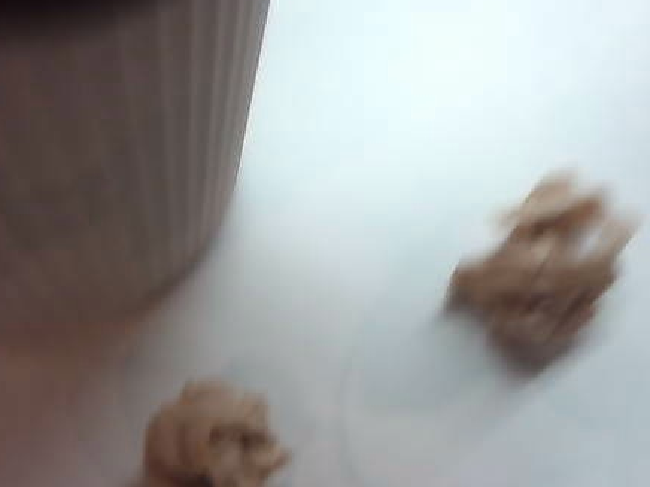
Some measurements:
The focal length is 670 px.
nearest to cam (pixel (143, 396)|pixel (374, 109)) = Pixel (143, 396).
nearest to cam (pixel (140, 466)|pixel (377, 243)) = Pixel (140, 466).
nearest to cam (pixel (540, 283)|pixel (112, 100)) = Pixel (112, 100).
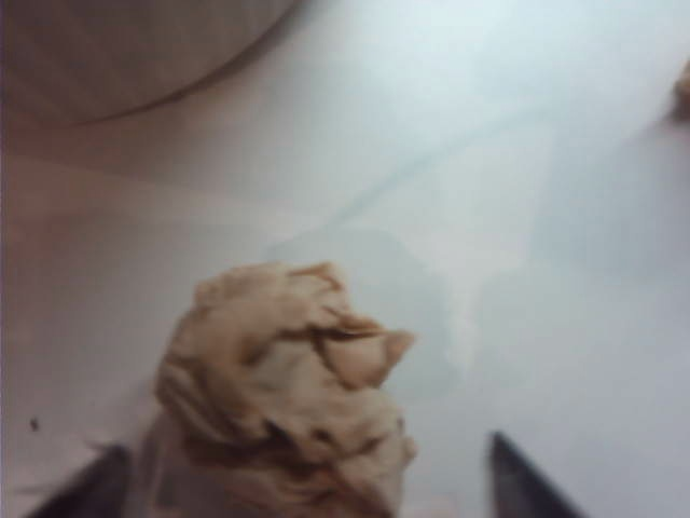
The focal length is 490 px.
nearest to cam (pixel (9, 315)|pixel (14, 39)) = Pixel (14, 39).
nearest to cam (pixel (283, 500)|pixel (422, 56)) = Pixel (283, 500).
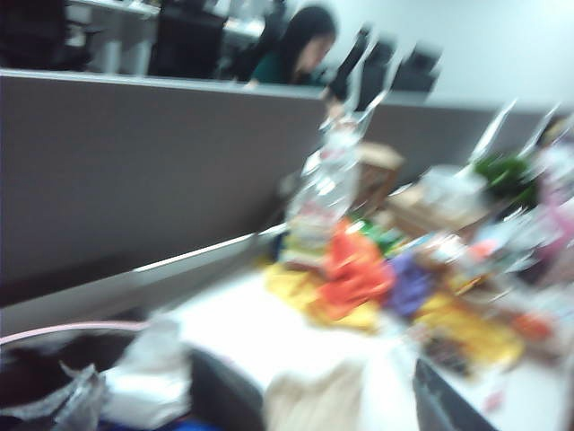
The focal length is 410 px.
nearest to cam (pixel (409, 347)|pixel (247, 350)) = Pixel (247, 350).
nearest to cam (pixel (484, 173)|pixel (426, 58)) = Pixel (484, 173).
